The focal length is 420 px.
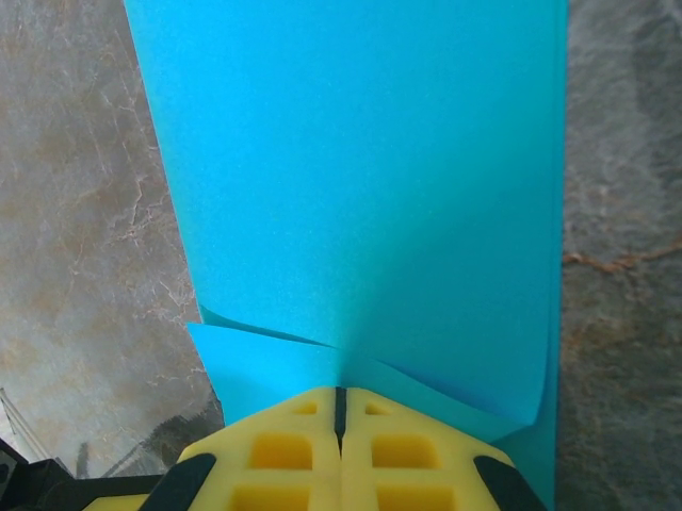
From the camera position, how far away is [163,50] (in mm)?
98

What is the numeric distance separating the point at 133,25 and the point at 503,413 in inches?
4.83

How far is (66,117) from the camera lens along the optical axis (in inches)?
6.06

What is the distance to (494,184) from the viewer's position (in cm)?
6.0

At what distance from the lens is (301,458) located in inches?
2.80

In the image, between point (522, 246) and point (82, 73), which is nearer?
point (522, 246)

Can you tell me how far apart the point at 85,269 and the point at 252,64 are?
0.154 metres

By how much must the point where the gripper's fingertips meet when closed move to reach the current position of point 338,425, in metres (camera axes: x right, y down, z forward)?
(-0.002, -0.005, -0.020)

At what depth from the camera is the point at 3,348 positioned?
44.1 centimetres

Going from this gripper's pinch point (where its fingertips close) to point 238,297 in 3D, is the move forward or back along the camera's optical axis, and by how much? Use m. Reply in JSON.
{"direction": "forward", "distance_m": 0.018}

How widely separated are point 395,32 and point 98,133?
12.0 cm

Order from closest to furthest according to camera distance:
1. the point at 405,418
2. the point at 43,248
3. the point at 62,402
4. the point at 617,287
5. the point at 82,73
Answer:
the point at 617,287, the point at 405,418, the point at 82,73, the point at 43,248, the point at 62,402

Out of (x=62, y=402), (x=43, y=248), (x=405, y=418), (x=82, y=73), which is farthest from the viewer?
(x=62, y=402)

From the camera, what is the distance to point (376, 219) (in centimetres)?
7.5

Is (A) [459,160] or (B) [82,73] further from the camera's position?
(B) [82,73]

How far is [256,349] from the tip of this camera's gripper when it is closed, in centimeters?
3.2

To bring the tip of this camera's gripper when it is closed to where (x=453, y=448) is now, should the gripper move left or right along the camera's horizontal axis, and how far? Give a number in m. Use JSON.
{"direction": "right", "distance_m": 0.017}

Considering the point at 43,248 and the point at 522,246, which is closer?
the point at 522,246

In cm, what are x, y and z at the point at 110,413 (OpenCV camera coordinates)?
(-13.2, 9.1, 23.3)

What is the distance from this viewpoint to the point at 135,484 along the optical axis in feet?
0.447

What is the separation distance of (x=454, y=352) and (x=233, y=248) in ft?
0.197

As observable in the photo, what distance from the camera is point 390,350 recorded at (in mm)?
83

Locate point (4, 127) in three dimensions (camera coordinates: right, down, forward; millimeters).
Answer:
(-172, -63, 209)

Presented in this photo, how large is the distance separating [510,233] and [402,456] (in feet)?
0.139

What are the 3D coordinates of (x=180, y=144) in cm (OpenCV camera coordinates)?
(-4.2, -2.8, 10.6)

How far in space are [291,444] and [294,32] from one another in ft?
0.235

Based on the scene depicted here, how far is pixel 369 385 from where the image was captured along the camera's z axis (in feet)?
0.293
